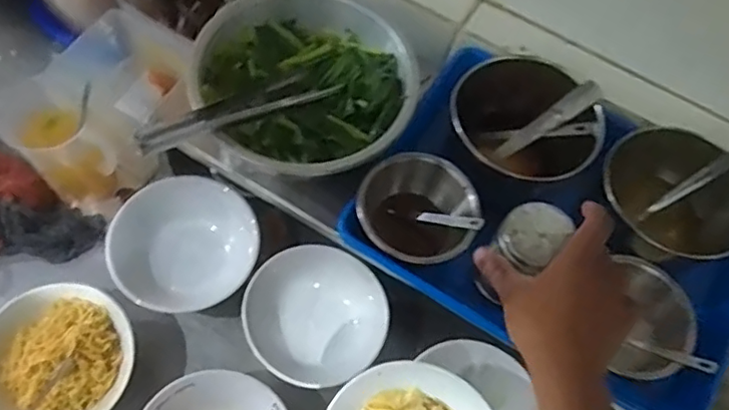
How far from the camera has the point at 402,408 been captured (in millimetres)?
500

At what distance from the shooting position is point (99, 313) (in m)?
0.593

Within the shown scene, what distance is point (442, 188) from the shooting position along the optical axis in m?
0.582

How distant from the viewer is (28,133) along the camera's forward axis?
63.9 cm

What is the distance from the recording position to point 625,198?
2.076 feet

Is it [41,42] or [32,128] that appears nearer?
[32,128]

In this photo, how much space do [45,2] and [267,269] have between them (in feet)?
1.554

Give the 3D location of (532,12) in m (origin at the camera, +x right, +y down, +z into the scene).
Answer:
(0.185, -0.211, 0.707)

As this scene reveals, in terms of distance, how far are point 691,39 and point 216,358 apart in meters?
0.631

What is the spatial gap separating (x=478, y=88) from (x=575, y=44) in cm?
17.7

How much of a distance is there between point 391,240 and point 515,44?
0.268 meters

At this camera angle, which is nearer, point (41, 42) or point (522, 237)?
point (522, 237)

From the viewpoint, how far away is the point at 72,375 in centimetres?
56.2

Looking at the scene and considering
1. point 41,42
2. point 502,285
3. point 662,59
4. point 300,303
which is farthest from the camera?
point 41,42

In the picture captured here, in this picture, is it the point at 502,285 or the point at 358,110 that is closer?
the point at 502,285

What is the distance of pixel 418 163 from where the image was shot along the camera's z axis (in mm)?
574

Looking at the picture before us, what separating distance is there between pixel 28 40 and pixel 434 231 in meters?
0.671

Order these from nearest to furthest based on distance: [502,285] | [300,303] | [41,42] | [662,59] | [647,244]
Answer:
[502,285] < [647,244] < [300,303] < [662,59] < [41,42]

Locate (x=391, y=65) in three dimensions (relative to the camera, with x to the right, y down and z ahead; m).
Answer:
(0.025, -0.139, 0.631)

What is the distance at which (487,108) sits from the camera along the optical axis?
2.030ft

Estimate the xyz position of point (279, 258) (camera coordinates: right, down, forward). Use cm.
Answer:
(-9.5, 6.0, 64.2)

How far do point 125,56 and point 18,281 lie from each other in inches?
12.27

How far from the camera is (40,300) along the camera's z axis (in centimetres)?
58.9
